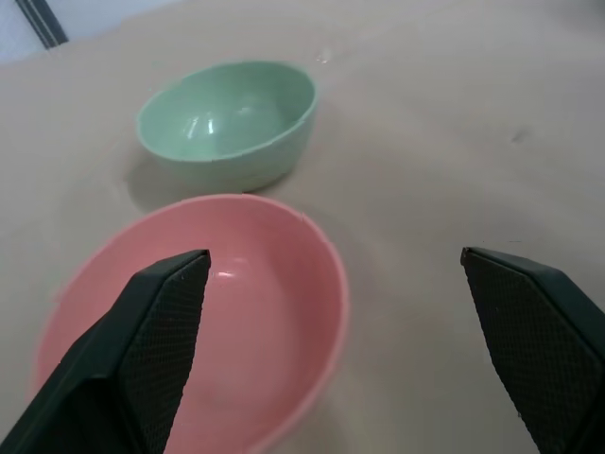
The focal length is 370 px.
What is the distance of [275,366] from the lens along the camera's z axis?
0.183 metres

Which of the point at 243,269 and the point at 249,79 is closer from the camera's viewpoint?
the point at 243,269

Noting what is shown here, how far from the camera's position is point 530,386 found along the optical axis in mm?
77

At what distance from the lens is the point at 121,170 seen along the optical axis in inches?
12.12

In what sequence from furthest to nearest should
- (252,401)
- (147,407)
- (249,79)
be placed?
(249,79)
(252,401)
(147,407)

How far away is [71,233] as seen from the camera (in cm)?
27.1

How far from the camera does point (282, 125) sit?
0.999 ft

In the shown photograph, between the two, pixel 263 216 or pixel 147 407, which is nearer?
pixel 147 407

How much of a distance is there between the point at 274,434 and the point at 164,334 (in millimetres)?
85

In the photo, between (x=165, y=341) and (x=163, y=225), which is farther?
(x=163, y=225)

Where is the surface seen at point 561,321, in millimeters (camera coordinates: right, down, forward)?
(45, 16, 64)

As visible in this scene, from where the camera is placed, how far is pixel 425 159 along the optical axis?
10.47 inches

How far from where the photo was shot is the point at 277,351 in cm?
18.8

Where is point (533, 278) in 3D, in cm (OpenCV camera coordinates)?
(4.4, 1.0, 7.1)

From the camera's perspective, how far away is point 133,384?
0.060 metres

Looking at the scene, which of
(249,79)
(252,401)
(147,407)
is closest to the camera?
(147,407)

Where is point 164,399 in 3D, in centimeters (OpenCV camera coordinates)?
(-2.6, 3.2, 6.9)

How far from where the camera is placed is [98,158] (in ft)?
1.065

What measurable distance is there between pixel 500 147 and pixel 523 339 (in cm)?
22.4

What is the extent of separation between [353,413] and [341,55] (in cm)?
34.0

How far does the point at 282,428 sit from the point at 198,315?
2.65 inches

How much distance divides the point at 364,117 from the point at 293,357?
0.202 meters

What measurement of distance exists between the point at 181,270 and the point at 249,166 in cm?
17.2
